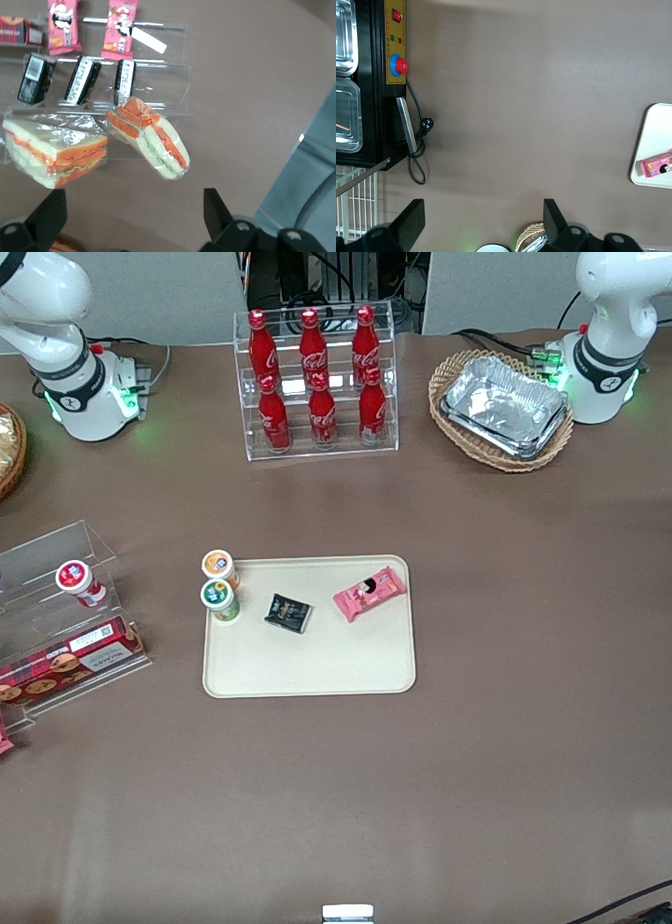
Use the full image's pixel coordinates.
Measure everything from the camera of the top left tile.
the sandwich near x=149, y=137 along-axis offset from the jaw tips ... 5 inches
